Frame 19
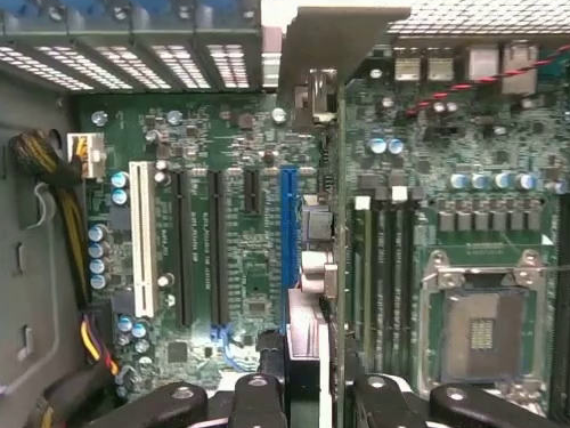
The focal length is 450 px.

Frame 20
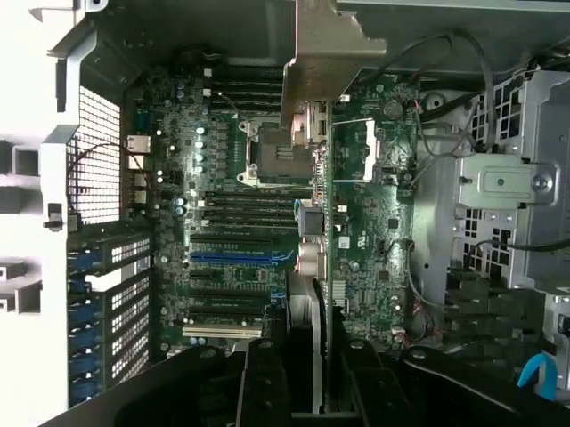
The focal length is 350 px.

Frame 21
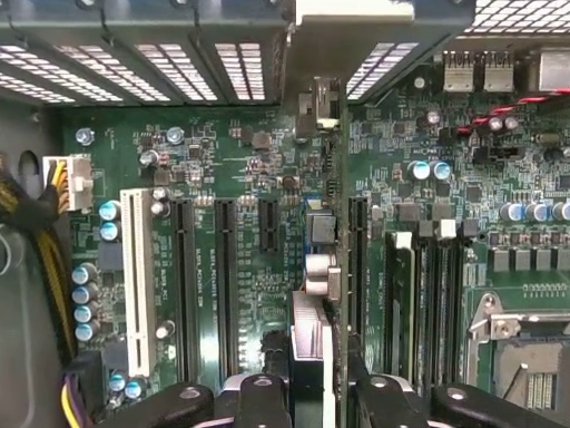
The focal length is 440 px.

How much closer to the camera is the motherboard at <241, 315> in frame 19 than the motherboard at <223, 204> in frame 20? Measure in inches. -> 4.7
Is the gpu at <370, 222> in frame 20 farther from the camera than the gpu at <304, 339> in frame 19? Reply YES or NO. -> YES.
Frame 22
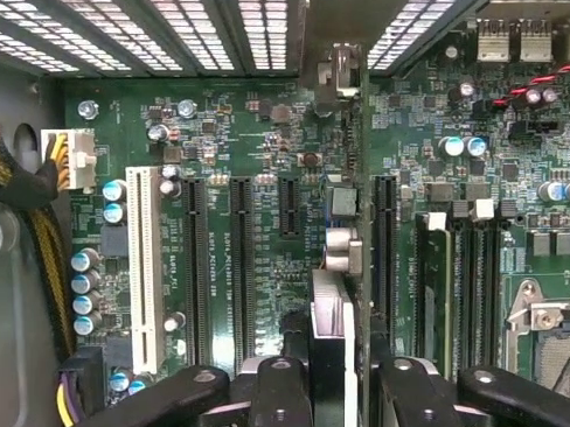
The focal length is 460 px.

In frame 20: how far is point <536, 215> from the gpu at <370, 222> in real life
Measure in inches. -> 6.0
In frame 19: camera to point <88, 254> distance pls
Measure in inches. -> 9.9
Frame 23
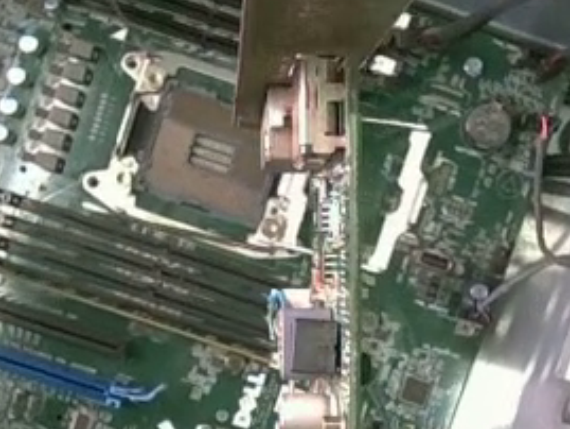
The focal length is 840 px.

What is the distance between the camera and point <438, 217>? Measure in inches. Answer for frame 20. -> 15.8
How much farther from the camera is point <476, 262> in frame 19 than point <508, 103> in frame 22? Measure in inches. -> 3.5
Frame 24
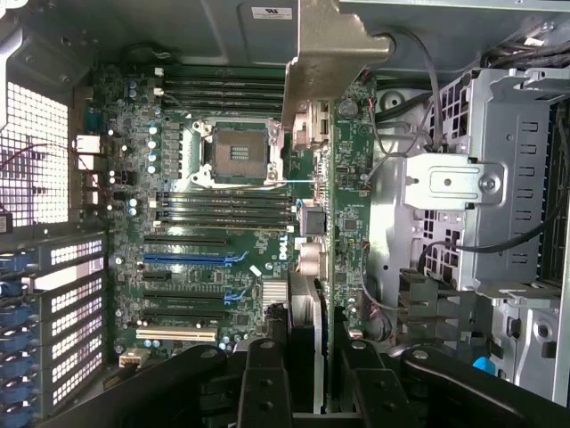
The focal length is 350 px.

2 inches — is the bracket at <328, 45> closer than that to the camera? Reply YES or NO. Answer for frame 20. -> NO.
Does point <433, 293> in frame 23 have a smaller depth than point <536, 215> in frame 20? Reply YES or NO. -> NO.
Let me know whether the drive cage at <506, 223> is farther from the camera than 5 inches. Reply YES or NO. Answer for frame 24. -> YES.
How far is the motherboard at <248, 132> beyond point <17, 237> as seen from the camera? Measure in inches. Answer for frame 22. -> 1.3
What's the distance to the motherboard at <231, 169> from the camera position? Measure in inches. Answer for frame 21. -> 8.1
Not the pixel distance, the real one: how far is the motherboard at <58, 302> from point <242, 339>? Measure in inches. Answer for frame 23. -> 3.3
